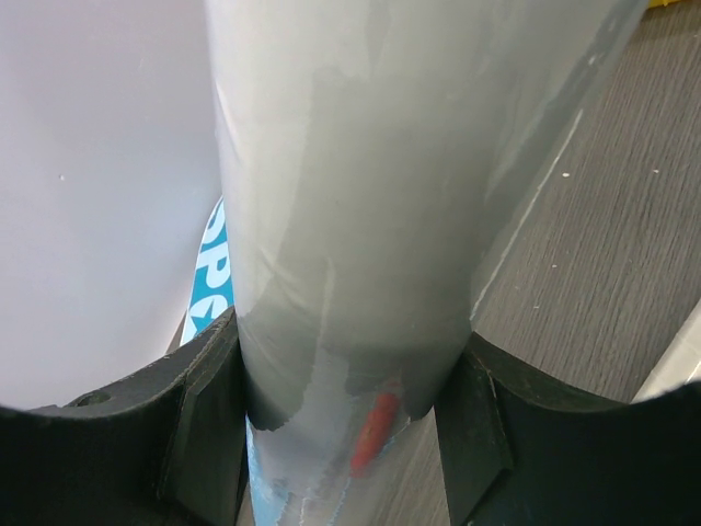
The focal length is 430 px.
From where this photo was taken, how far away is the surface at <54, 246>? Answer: 0.587 m
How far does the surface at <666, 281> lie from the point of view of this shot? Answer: 0.272 m
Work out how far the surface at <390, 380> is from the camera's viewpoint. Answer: 0.090 m
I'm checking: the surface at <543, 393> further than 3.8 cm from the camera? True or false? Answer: true
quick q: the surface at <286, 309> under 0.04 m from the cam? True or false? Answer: false
